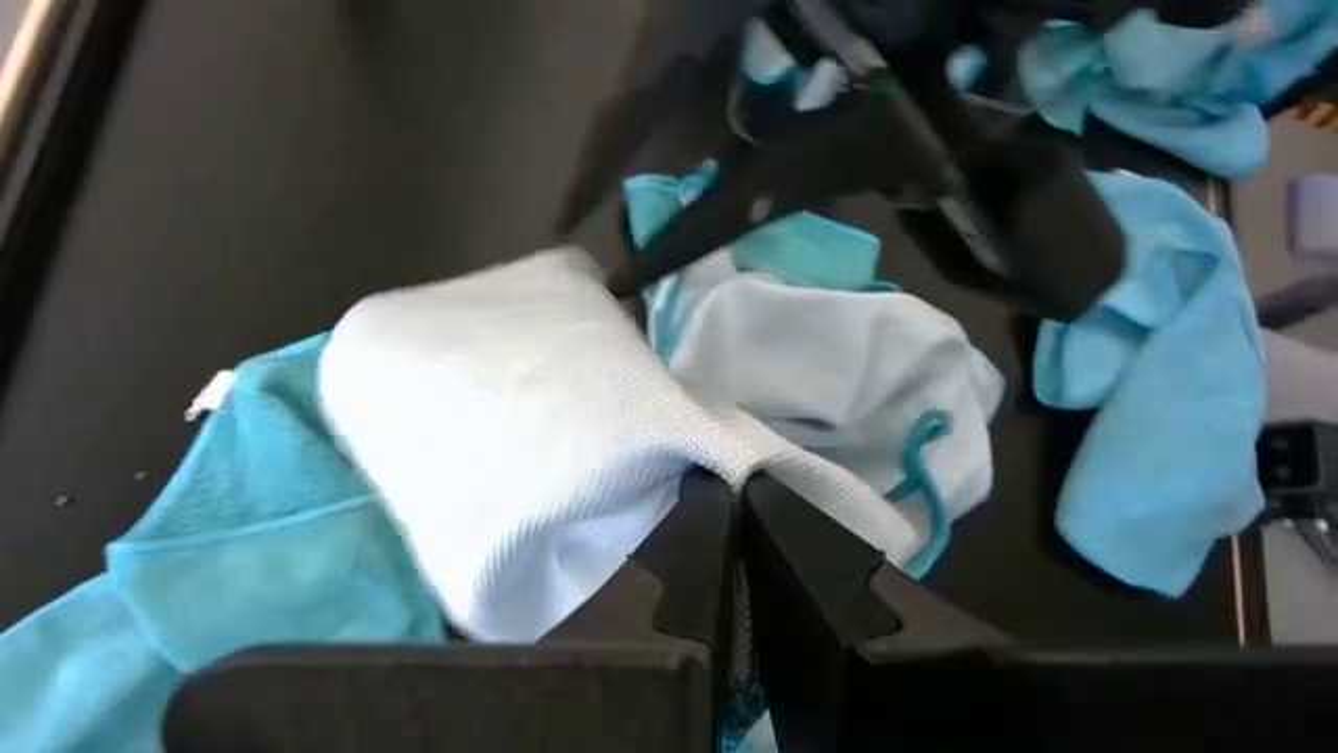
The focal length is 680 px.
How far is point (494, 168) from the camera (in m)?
0.391
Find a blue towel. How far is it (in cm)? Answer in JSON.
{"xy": [262, 557], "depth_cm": 30.6}
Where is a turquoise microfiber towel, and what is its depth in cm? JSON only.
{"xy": [1155, 358], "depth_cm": 40.4}
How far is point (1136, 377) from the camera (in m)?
0.404
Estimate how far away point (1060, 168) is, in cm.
15.0
